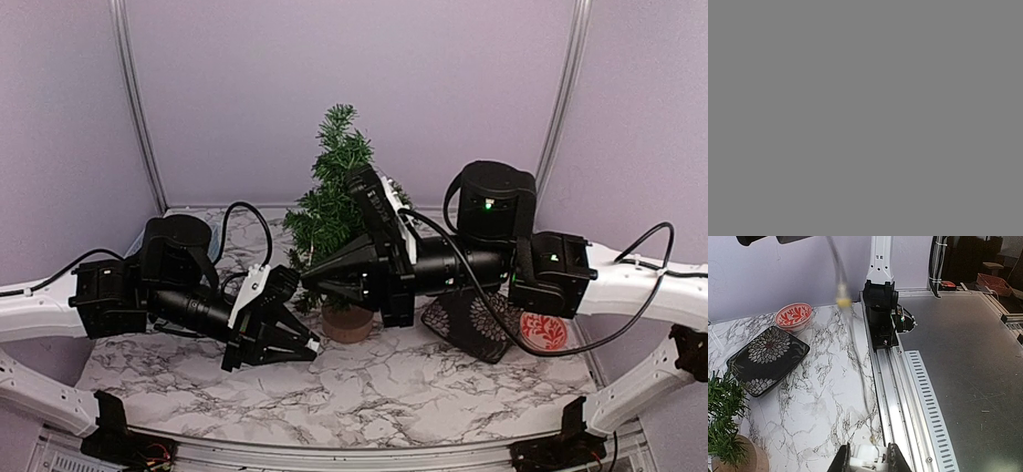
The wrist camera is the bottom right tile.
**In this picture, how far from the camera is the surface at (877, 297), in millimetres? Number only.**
466

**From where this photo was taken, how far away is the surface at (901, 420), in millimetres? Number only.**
374

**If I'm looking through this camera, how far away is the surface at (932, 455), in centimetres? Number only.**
31.8

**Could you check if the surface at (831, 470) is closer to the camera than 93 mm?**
Yes.

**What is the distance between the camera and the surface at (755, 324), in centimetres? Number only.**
61.3

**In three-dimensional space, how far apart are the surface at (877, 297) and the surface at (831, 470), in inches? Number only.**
17.4

